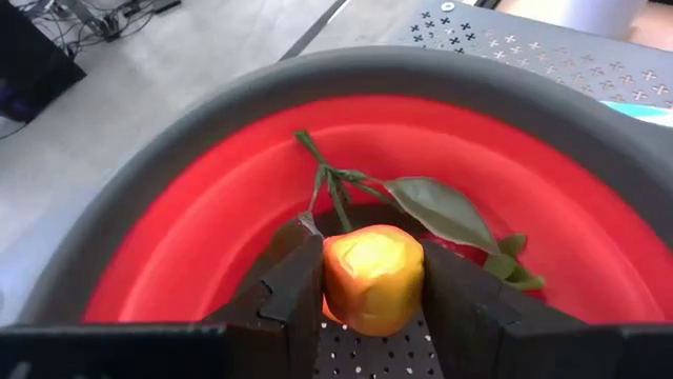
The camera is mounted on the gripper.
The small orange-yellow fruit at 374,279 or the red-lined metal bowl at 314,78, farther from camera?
The red-lined metal bowl
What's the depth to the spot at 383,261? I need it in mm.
Approx. 88 millimeters
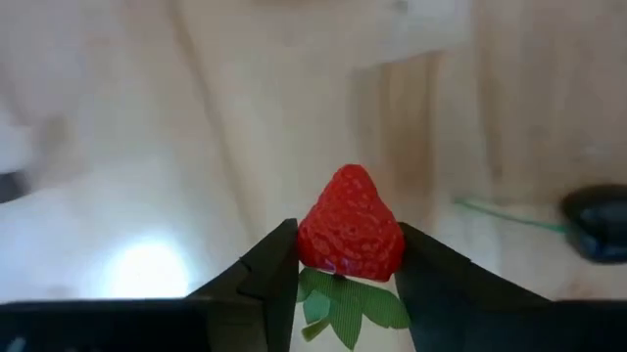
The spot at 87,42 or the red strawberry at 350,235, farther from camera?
The spot at 87,42
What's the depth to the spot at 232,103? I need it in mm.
Approx. 128 millimeters
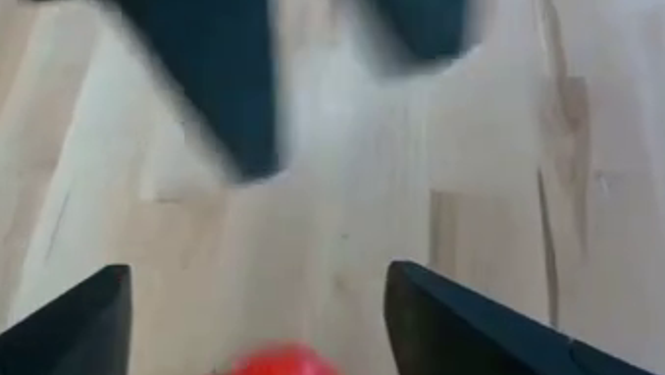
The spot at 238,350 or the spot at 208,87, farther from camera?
The spot at 238,350
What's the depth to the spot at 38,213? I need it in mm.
Approx. 285 millimeters
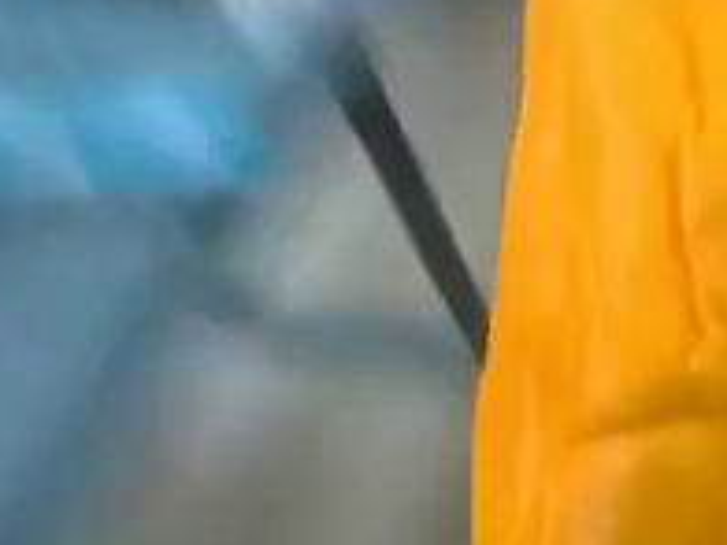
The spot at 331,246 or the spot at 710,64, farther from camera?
The spot at 331,246
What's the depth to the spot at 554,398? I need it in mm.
Approx. 80 millimeters
